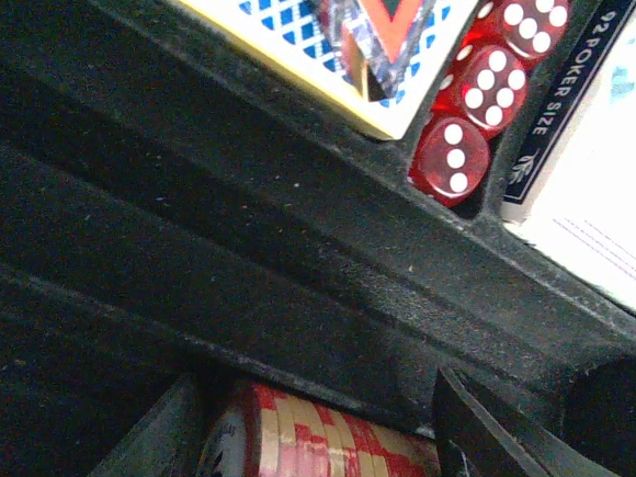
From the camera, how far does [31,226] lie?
0.256 feet

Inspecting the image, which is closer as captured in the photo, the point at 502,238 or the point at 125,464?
the point at 125,464

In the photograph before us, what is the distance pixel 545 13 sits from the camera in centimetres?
8.3

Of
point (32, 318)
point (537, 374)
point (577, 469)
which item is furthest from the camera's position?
point (537, 374)

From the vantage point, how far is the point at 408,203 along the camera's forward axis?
0.284 ft

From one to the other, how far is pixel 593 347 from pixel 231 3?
124mm

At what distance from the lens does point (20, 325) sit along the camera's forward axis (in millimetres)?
81

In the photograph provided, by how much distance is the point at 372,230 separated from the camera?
0.316 ft

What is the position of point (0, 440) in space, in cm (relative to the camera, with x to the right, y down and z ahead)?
(-6.3, 4.0, 8.3)

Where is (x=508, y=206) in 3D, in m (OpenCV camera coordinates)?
(0.040, -0.007, 0.091)

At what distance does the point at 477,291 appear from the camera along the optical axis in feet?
0.35

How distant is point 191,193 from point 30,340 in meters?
0.04

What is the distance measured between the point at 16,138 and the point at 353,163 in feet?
0.20

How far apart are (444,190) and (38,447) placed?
0.10 m

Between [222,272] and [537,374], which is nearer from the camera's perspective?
[222,272]

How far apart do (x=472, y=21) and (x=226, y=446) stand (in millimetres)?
94

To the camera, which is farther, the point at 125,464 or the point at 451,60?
the point at 451,60

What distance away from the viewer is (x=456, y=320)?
0.361 ft

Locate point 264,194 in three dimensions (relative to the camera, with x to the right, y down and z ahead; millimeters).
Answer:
(-11, -9, 90)

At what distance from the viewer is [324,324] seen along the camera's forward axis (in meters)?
0.10

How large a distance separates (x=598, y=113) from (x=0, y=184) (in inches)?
4.40

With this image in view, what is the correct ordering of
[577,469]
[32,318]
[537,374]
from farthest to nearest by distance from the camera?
[537,374] > [32,318] > [577,469]

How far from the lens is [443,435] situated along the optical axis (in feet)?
0.29
